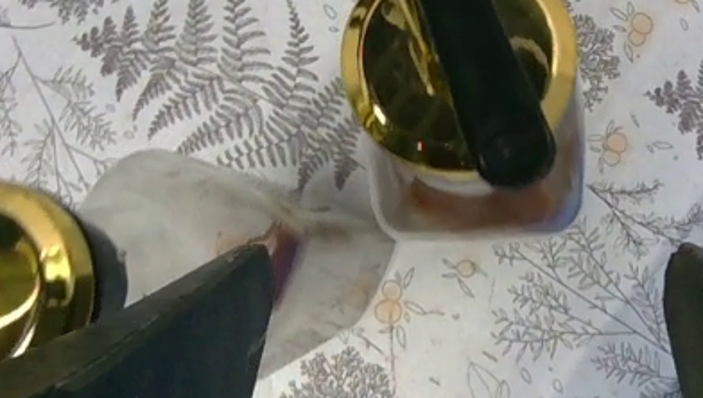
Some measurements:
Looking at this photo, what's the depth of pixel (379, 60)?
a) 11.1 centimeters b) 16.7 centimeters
a)
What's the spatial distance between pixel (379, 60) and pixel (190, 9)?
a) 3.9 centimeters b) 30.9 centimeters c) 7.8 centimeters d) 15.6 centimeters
b)
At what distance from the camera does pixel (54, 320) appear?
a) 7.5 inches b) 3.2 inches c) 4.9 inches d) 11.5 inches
c)
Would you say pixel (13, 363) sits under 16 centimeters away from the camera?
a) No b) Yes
b)
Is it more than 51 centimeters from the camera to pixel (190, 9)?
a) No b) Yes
a)
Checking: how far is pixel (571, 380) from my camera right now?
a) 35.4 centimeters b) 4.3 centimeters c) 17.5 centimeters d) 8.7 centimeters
a)
